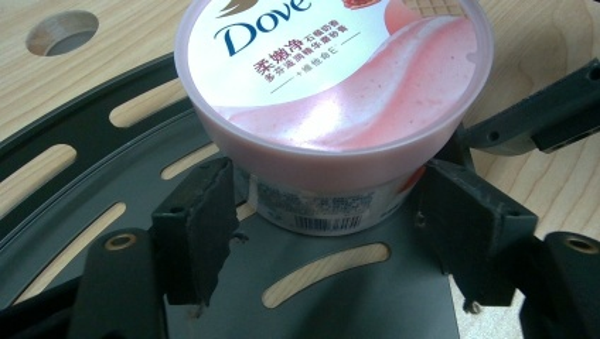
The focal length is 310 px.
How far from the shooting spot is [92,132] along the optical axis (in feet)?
0.468

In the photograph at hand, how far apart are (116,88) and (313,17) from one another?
3.99 inches

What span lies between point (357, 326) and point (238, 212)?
6.9 centimetres

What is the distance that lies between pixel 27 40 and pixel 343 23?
252 mm

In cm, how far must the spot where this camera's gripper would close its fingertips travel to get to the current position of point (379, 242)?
3.9

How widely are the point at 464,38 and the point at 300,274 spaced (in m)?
0.101

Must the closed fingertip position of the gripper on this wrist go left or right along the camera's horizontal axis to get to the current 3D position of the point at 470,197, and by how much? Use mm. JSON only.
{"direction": "right", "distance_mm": 31}

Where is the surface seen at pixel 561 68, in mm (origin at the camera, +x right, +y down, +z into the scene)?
(154, -60, 179)

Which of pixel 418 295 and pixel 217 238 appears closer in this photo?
pixel 217 238

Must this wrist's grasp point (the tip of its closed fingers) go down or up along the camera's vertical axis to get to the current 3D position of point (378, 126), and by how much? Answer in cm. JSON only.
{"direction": "up", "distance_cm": 1.7}

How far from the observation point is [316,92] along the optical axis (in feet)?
0.238

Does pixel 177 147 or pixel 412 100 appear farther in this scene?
pixel 177 147

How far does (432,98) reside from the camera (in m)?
0.071

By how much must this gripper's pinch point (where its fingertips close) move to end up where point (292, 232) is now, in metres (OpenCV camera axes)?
(-0.013, 0.020, 0.023)

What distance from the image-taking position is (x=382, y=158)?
66mm

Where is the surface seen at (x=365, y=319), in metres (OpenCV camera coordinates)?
(0.025, 0.058, 0.118)

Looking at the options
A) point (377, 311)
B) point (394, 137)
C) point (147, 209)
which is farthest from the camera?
point (147, 209)

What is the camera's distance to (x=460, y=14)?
83 mm

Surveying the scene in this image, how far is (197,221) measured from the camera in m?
0.071

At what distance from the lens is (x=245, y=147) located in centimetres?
7.0

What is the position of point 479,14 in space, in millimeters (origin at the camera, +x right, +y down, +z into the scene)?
(48, -42, 82)

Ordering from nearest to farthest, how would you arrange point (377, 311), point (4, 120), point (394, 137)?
1. point (394, 137)
2. point (377, 311)
3. point (4, 120)

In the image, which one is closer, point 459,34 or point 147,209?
point 459,34

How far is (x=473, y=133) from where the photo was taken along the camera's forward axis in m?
0.102

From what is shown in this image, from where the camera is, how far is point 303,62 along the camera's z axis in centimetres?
7.8

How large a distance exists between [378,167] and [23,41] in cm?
27.5
